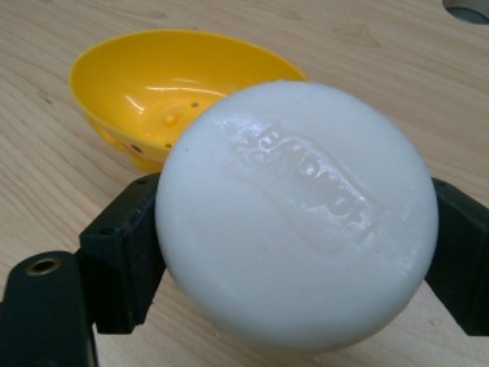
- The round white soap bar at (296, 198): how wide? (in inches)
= 2.3
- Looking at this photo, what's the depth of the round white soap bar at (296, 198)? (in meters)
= 0.069
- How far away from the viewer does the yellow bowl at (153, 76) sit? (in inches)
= 7.4
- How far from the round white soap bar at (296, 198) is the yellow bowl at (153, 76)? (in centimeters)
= 15.1
